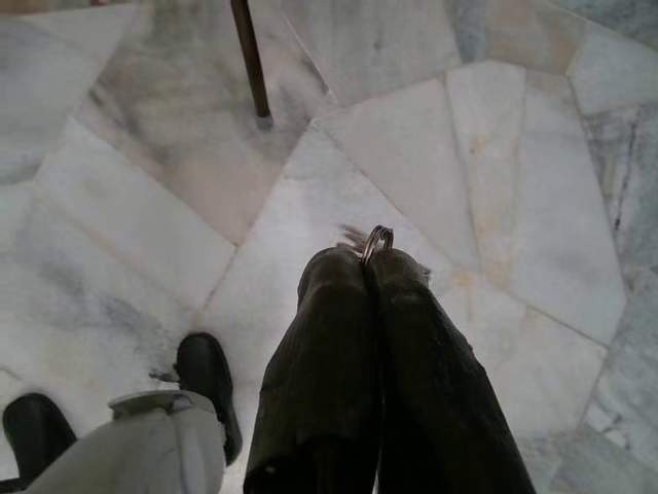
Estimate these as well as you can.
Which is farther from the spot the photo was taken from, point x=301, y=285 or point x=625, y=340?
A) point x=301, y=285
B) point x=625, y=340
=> B) point x=625, y=340
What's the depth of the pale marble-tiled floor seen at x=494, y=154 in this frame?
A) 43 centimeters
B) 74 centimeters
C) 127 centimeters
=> B) 74 centimeters
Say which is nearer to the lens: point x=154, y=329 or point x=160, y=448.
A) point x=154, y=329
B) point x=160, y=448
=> B) point x=160, y=448
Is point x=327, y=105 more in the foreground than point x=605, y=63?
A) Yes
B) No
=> A) Yes
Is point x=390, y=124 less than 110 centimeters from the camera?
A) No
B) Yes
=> B) Yes
